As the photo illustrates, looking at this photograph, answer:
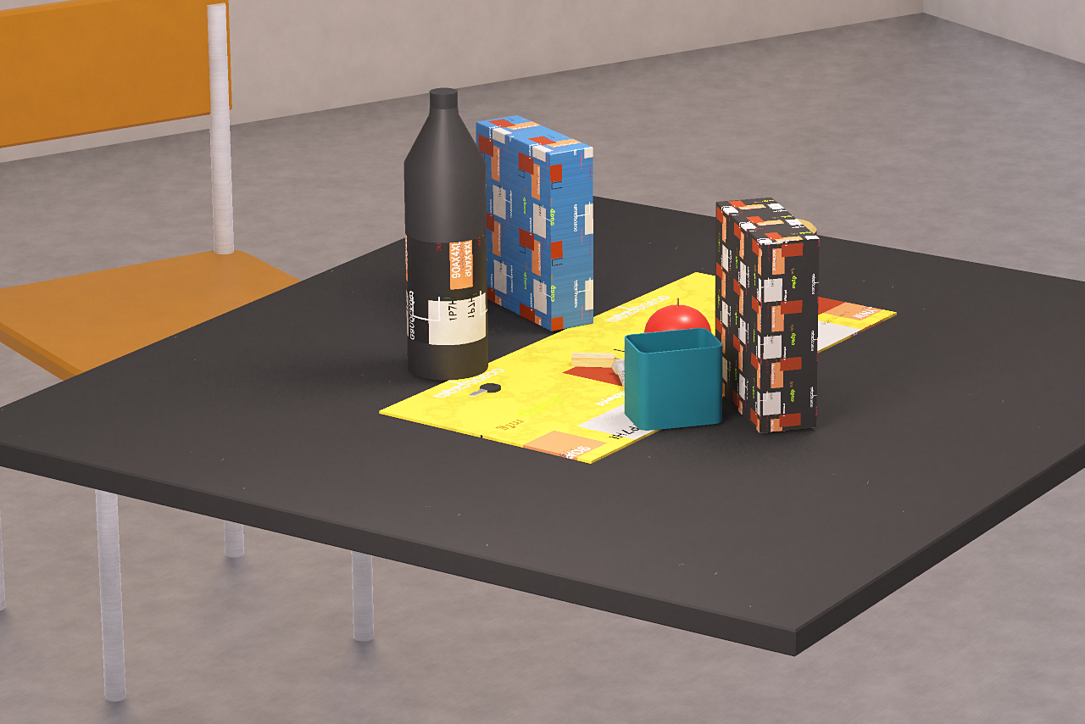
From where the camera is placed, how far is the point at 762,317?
13.346 ft

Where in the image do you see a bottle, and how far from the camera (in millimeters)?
(446, 247), 4232 millimeters

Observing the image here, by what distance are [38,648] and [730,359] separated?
61.99 inches

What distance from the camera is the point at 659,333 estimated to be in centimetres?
416.1

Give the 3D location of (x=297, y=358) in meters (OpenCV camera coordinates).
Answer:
(-0.271, -0.004, 4.365)

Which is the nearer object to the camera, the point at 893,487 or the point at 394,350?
the point at 893,487

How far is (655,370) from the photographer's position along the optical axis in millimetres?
4101

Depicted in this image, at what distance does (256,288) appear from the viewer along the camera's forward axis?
5444mm

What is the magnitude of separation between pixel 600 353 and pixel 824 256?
1.600 ft

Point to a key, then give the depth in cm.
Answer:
(486, 389), 423.8 cm

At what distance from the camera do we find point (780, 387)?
4.098 m

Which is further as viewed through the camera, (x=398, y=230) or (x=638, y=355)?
(x=398, y=230)

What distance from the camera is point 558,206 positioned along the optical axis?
4.396 meters

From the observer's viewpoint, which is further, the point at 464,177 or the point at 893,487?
the point at 464,177

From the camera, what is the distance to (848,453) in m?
4.058

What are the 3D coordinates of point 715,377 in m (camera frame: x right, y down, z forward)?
(0.181, 0.016, 4.122)

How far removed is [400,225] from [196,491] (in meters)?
3.407

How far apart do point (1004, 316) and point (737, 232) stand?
495 mm

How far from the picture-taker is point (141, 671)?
5343mm
